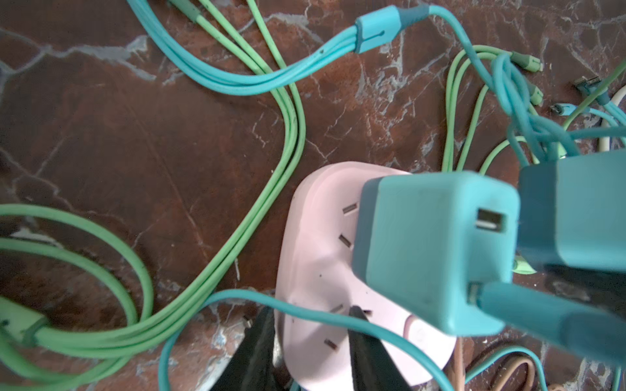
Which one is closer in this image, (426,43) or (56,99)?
(56,99)

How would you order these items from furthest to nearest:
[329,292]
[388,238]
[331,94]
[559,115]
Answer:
[559,115], [331,94], [329,292], [388,238]

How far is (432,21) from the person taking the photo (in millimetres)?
150

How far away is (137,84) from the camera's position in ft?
0.325

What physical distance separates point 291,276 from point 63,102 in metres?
0.117

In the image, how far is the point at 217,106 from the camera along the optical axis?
4.30 inches

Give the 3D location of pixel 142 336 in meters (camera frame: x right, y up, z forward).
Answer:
(-0.072, -0.056, 0.093)

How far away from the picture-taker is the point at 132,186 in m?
0.098

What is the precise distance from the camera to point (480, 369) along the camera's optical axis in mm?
158

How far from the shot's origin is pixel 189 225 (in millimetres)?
105

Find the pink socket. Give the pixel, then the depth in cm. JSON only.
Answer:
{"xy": [315, 271], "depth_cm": 9.4}

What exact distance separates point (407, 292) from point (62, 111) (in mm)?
147

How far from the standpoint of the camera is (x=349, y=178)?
0.098 m

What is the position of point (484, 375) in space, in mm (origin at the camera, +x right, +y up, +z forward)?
(131, -128, 165)

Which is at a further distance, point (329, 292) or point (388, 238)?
point (329, 292)

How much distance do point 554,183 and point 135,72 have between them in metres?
0.182

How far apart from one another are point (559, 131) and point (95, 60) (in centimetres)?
20.1

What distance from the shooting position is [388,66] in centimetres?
13.9
